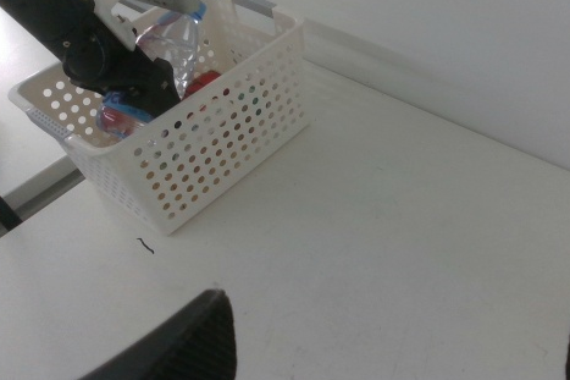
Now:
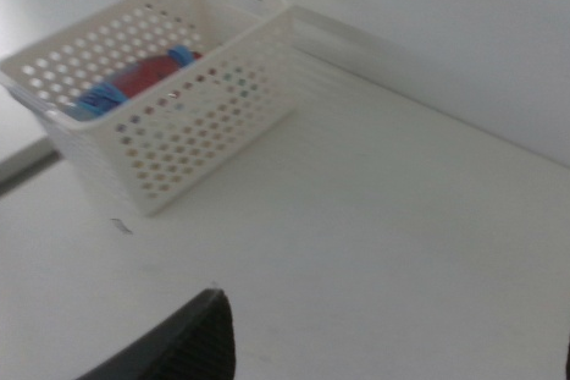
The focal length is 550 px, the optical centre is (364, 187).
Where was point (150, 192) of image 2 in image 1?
[170, 212]
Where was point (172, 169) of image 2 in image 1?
[190, 188]
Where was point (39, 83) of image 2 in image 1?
[59, 105]
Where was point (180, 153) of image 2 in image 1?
[197, 173]
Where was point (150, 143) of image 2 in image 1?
[168, 165]
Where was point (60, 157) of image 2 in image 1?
[82, 176]
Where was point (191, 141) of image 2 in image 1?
[207, 160]
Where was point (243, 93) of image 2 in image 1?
[257, 111]
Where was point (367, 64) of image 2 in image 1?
[381, 75]
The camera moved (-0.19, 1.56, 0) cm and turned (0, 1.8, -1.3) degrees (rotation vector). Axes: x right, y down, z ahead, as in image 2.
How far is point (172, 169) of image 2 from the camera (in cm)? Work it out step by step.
In image 1: (190, 188)
Lens distortion: small
With the camera's turn undone = (190, 188) rotated by (0, -1.8, 1.3) degrees = (171, 184)
Disparity in y = 184 - 169 = 15 px
Pixels from centre = 184 - 187 = -3 px
Depth = (focal length * move down - pixels from centre * move ahead) / disparity = (550 * 1.56 - (-3) * 0) / 15 = (858 - 0) / 15 = 858 / 15 = 57.2 cm
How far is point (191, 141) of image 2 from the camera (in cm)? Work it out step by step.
In image 1: (207, 160)
Lens distortion: small
With the camera's turn undone = (207, 160) rotated by (0, -1.8, 1.3) degrees = (189, 156)
Disparity in y = 156 - 141 = 15 px
Pixels from centre = 156 - 187 = -31 px
Depth = (focal length * move down - pixels from centre * move ahead) / disparity = (550 * 1.56 - (-31) * 0) / 15 = (858 - 0) / 15 = 858 / 15 = 57.2 cm
